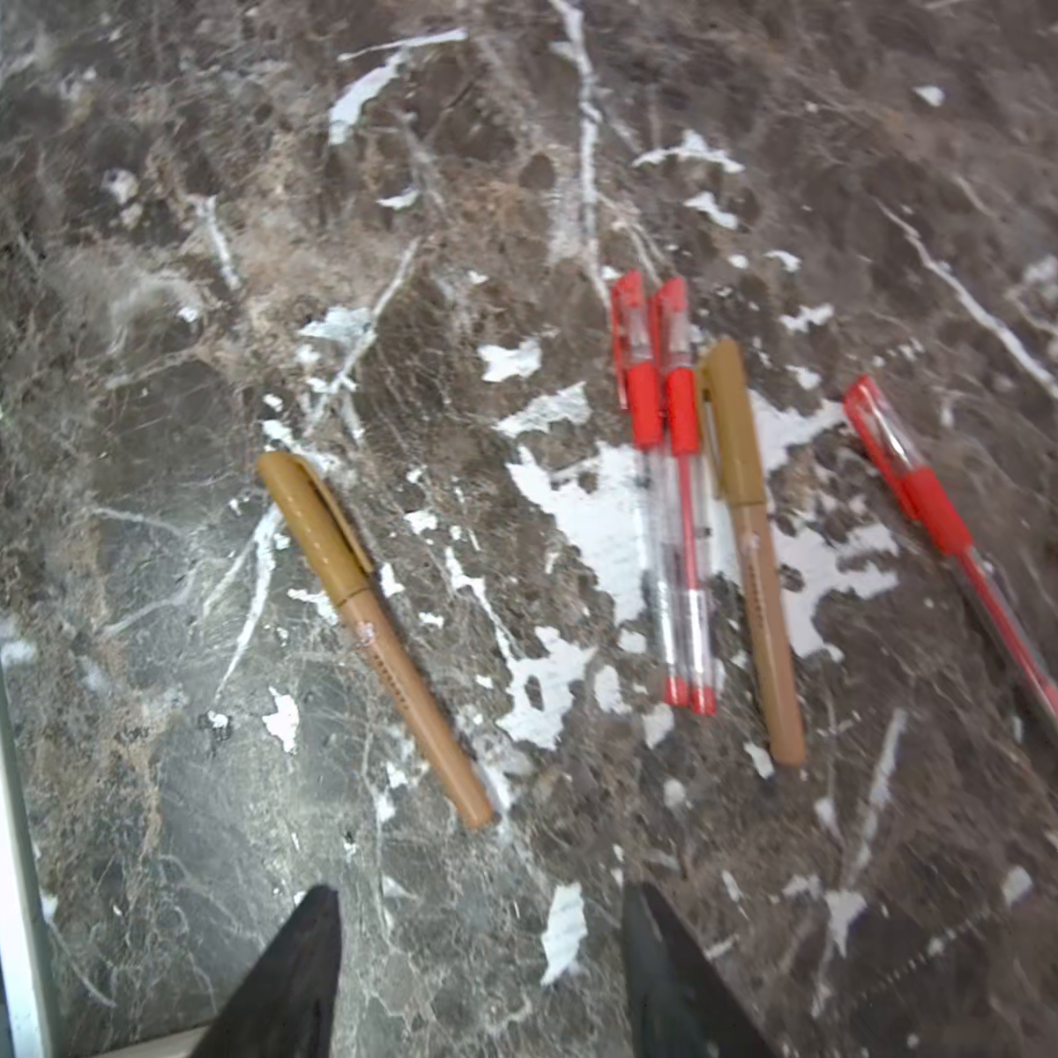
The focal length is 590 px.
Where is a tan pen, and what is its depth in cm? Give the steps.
Pixel: (310, 509)
Opposite edges: (277, 452), (486, 823)
Size in the image = √((486 - 277)² + (823 - 452)²) = 426 px
Actual size ≈ 13.6 cm
Distance from the camera = focal length · actual size / size in the image = 590 · 13.6 / 426 = 18.8 cm
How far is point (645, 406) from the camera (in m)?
0.215
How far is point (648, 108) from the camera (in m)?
0.251
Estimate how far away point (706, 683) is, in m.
0.194
